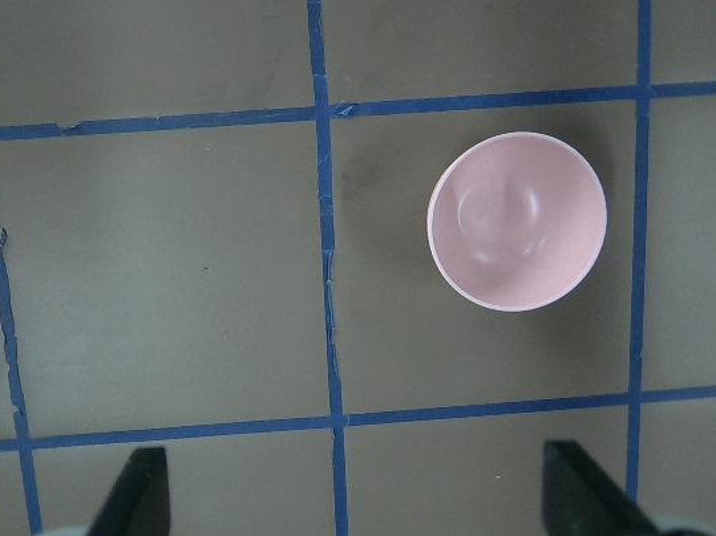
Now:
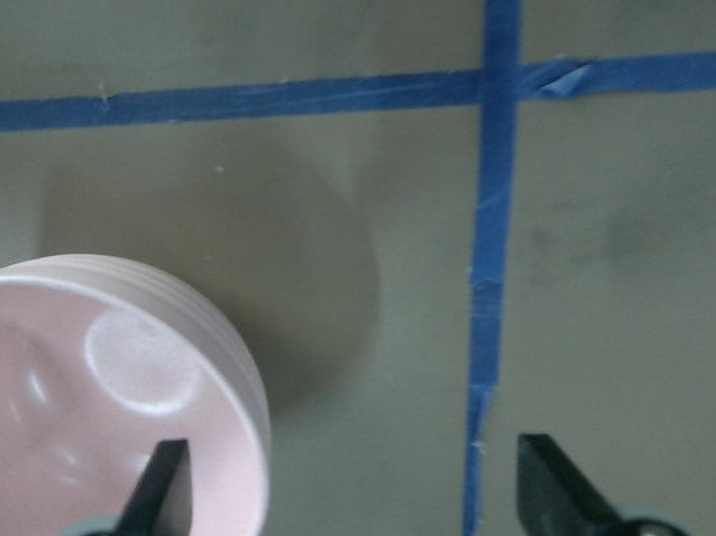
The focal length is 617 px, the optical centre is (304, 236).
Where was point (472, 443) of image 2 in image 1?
[326, 282]
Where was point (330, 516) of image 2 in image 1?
[257, 339]
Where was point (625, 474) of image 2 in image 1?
[395, 293]
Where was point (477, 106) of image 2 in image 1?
[314, 121]
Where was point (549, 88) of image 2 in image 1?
[340, 113]
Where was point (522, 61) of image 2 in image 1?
[329, 103]
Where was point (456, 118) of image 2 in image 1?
[306, 125]
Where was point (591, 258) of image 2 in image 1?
[365, 183]
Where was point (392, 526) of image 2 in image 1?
[290, 340]
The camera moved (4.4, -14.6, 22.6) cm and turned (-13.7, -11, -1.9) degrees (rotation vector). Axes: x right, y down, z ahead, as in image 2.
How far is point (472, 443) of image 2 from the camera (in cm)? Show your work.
Match in image 1: (326, 282)
Lens distortion: small
Without the rotation = (326, 282) rotated by (13.7, 11, 1.9) degrees = (449, 135)
Shift in y = 135 - 443 = -308 px
Pixels from centre = 135 - 236 = -101 px
Depth = (focal length * move down - pixels from centre * move ahead) / shift = (617 * (-14.6) - (-101) * 22.6) / (-308) = (-9008.2 - (-2282.6)) / (-308) = -6725.6 / (-308) = 21.8 cm
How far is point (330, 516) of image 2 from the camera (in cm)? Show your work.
Match in image 1: (257, 339)
Lens distortion: small
Without the rotation = (257, 339) rotated by (13.7, 11, 1.9) degrees = (375, 190)
Shift in y = 190 - 516 = -326 px
Pixels from centre = 190 - 236 = -46 px
Depth = (focal length * move down - pixels from centre * move ahead) / shift = (617 * (-14.6) - (-46) * 22.6) / (-326) = (-9008.2 - (-1039.6)) / (-326) = -7968.6 / (-326) = 24.4 cm
